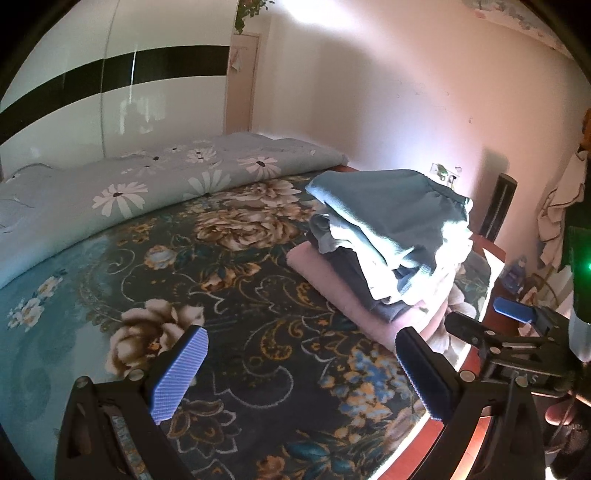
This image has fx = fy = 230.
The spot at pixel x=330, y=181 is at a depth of 27.0 cm.
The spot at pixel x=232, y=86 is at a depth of 266.5 cm.
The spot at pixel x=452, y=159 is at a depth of 136.4 cm.
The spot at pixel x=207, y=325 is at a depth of 28.4 cm.
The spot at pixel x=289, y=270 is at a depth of 38.9 cm.
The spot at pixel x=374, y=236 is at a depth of 21.3 cm.
